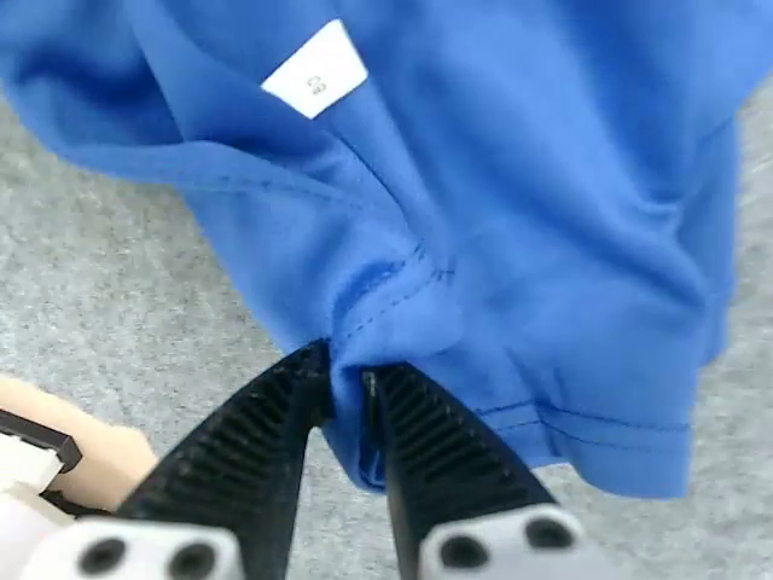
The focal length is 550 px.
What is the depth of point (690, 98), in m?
0.120
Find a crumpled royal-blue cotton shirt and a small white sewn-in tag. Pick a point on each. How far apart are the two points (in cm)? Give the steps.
Crumpled royal-blue cotton shirt: at (519, 218), depth ≈ 14.1 cm
Small white sewn-in tag: at (315, 71), depth ≈ 12.8 cm
Offset across the image ≈ 6.0 cm
Depth offset = 14.1 − 12.8 = 1.3 cm
Total distance = √(offset across the image² + depth offset²) = √(6.0² + 1.3²) = 6.1 cm
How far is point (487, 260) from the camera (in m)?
0.147
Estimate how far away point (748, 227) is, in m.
0.147
